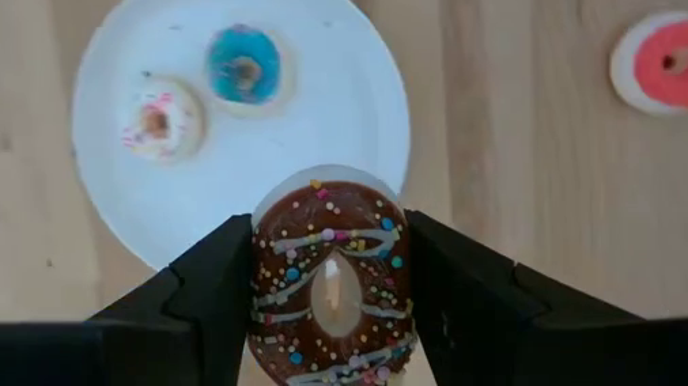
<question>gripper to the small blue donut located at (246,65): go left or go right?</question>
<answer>Left.</answer>
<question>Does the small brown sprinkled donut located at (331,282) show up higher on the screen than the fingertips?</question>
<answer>No.</answer>
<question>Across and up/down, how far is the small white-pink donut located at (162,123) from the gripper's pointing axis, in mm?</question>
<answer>81 millimeters to the left, then 20 millimeters down.</answer>
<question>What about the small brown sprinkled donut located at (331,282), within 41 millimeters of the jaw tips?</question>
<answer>Yes.</answer>
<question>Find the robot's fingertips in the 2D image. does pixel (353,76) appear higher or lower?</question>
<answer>Higher.</answer>
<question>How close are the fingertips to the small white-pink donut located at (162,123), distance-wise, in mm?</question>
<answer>Approximately 174 millimeters.</answer>
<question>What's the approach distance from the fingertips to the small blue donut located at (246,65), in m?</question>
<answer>Approximately 0.15 meters.</answer>
